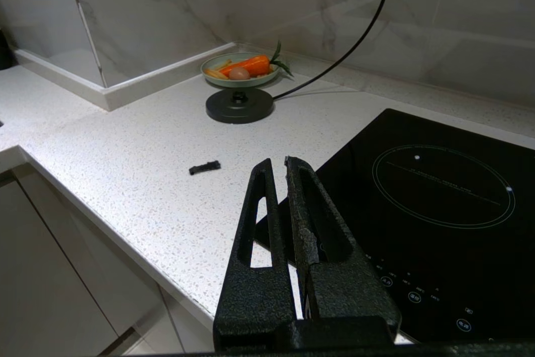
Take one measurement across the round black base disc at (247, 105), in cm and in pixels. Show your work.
Physical span ≈ 13.7 cm
Opposite edges: (206, 105), (273, 105)
Apparent span = 273 - 206 = 67 px
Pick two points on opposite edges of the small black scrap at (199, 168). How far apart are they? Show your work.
Physical span ≈ 5.0 cm
Opposite edges: (189, 171), (219, 164)
Apparent span = sqrt((219 - 189)^2 + (171 - 164)^2) = 31 px
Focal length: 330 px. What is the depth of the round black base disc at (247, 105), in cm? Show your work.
Distance from the camera = focal length * physical span / apparent span = 330 * 13.7 / 67 = 67.5 cm
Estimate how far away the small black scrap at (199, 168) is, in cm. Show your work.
Distance from the camera = focal length * physical span / apparent span = 330 * 5.0 / 31 = 53.2 cm
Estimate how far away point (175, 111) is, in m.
0.68
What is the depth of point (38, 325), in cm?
79.8
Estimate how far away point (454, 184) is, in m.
0.47
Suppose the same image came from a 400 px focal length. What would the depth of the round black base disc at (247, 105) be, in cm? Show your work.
Distance from the camera = focal length * physical span / apparent span = 400 * 13.7 / 67 = 81.8 cm
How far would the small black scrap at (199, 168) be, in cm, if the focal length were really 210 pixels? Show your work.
Distance from the camera = focal length * physical span / apparent span = 210 * 5.0 / 31 = 33.9 cm
